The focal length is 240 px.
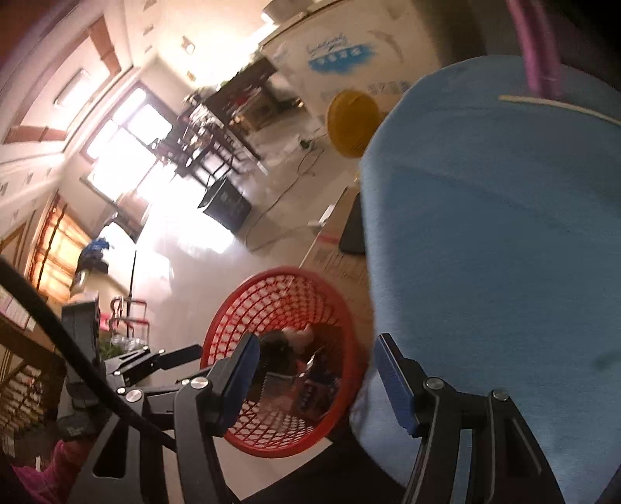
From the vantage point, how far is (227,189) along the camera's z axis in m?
1.36

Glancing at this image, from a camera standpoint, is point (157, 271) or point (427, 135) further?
point (157, 271)

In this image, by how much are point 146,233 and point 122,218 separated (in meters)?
0.81

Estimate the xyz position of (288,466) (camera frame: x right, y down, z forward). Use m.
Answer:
(-0.087, 0.722, 0.658)

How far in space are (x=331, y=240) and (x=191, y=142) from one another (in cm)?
400.7

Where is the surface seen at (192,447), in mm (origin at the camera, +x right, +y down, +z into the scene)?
(-29, 44, 41)

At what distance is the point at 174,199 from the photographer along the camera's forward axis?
10.396 ft

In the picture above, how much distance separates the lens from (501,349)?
103mm

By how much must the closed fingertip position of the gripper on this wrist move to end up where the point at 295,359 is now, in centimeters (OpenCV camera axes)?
(-2.4, 8.5, 18.1)

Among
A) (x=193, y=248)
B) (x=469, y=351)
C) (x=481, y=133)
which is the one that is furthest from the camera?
(x=193, y=248)

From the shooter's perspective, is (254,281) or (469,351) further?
(254,281)

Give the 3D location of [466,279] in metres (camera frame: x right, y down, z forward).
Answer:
(0.104, 0.006, 0.136)

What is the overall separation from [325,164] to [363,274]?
122.0 cm

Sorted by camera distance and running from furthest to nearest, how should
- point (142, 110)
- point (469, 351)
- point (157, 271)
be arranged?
point (142, 110) > point (157, 271) > point (469, 351)

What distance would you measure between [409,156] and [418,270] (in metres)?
0.13

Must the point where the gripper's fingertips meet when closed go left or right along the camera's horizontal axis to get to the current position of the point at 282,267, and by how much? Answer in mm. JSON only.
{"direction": "left", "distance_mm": 41}

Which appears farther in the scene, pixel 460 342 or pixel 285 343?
pixel 285 343

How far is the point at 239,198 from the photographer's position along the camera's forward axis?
1.46 m

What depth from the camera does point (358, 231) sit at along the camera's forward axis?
43.2 cm

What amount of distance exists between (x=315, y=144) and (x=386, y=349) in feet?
5.95

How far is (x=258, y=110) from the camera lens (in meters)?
2.62

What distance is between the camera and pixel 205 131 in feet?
6.85

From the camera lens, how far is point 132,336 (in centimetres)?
188.0

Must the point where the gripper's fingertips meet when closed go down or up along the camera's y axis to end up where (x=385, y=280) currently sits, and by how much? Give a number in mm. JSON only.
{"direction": "up", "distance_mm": 30}

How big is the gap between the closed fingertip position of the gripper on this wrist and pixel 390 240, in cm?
10.3

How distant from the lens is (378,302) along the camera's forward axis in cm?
17.3

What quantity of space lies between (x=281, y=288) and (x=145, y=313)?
2.25m
